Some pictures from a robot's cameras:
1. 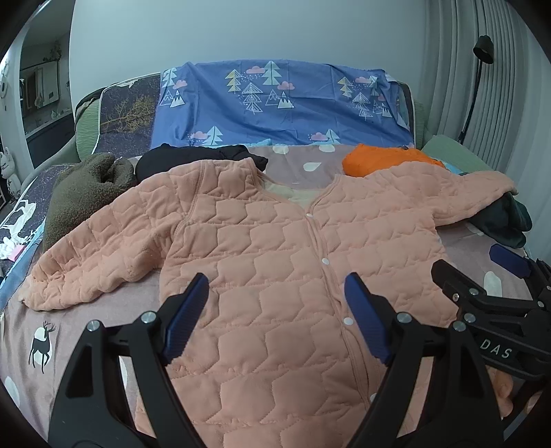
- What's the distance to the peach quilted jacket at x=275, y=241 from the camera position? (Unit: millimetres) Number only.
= 277
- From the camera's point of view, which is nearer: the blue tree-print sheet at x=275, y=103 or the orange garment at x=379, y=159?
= orange garment
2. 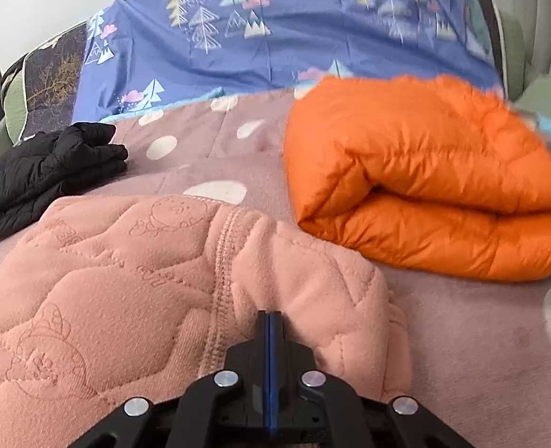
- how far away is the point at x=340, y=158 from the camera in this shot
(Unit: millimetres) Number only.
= 167
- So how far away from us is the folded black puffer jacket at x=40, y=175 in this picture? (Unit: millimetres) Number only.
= 299
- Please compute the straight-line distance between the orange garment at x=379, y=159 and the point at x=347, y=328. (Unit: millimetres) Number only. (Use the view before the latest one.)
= 463
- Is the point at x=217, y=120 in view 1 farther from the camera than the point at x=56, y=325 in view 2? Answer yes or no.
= Yes.
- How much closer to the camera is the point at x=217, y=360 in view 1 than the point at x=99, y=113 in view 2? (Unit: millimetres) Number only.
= 632
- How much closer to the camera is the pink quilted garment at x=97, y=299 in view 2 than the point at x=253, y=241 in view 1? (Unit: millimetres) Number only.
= 168
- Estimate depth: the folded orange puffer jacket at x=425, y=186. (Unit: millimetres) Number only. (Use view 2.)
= 161
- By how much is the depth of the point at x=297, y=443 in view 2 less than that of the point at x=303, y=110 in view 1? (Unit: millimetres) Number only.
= 889
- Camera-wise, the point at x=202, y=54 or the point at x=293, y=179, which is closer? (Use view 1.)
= point at x=293, y=179
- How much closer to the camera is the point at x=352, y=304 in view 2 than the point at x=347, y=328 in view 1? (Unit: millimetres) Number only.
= 78
